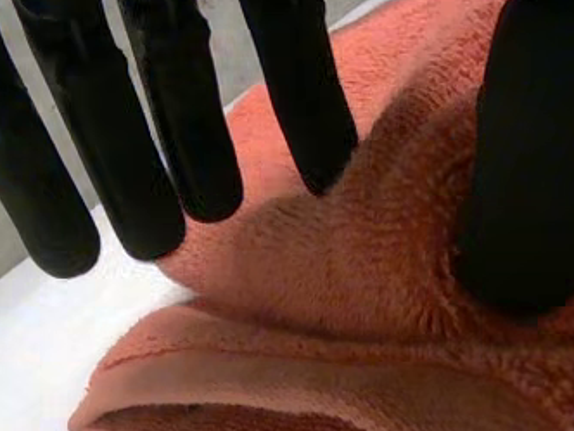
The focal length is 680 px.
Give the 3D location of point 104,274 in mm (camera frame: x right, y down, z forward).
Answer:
(-112, 36, 411)

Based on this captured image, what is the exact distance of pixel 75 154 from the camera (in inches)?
26.70

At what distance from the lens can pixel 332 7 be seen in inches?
34.78

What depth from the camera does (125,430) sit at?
170mm

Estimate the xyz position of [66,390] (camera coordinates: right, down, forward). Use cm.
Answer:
(-9.3, 7.4, 27.8)

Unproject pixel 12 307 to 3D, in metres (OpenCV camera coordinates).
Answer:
(-0.195, 0.065, 0.471)

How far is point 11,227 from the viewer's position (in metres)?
0.637

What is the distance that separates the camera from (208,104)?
0.478 feet

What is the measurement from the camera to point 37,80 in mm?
657

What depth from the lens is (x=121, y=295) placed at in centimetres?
35.2

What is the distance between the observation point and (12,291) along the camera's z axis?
52.6cm

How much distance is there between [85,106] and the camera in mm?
129
